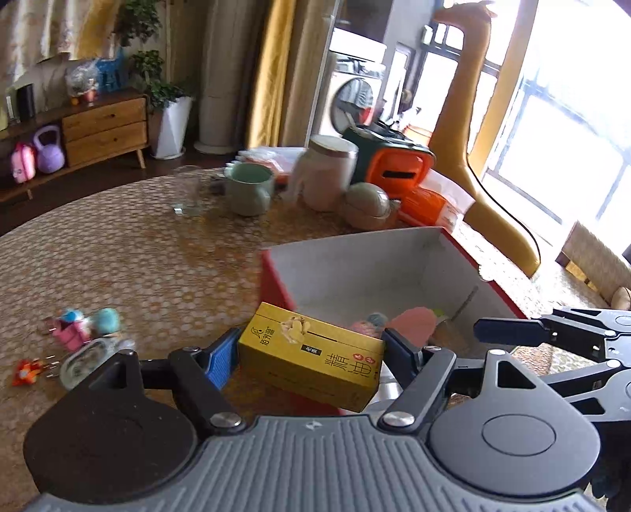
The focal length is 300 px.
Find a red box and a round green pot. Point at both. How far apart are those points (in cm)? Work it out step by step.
Red box: at (394, 256), depth: about 40.4 cm
Round green pot: at (367, 204), depth: about 50.9 cm
Gap in the image plane: about 9.5 cm
Depth gap = 50.9 - 40.4 = 10.5 cm
Total distance = sqrt(gap in the image plane^2 + depth gap^2) = sqrt(9.5^2 + 10.5^2) = 14.2 cm
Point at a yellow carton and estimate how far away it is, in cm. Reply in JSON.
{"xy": [315, 366], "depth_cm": 12.4}
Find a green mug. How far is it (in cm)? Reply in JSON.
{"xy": [249, 190], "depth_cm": 46.7}
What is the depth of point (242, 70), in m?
1.446
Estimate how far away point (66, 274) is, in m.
0.335
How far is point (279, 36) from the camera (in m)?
1.288
